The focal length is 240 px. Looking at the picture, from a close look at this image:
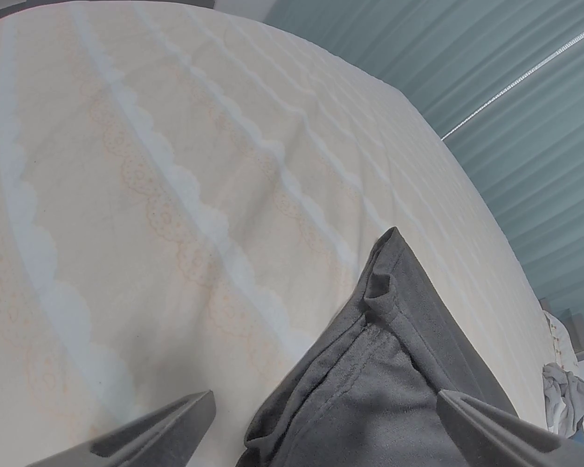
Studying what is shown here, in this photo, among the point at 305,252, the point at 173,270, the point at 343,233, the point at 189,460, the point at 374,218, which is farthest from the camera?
the point at 374,218

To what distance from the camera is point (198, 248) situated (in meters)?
0.115

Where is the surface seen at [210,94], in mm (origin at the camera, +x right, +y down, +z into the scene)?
(-69, -117, 191)

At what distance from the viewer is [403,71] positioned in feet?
4.246

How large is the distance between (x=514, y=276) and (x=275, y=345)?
89.8 centimetres

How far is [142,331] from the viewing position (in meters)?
0.083

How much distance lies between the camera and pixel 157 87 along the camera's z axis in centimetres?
16.2

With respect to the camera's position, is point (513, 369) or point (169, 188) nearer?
point (169, 188)

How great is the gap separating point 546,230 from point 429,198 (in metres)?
1.491

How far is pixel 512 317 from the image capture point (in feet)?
1.235

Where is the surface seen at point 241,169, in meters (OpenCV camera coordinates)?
(-0.033, -0.042, 0.159)

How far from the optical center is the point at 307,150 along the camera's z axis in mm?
220

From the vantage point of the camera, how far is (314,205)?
182 mm

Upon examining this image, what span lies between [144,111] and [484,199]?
1.699 metres

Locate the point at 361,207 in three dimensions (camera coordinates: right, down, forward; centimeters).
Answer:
(6.4, -2.5, 22.0)

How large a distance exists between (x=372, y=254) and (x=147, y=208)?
6.27 inches

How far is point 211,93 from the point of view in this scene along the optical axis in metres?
0.192

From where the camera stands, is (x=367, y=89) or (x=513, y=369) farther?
(x=367, y=89)

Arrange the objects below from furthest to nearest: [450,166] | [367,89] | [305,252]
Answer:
1. [450,166]
2. [367,89]
3. [305,252]

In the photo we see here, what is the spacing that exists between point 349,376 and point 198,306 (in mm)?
86

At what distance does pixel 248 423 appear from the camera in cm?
8.2

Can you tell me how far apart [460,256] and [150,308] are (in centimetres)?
39.4

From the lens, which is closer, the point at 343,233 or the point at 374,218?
the point at 343,233
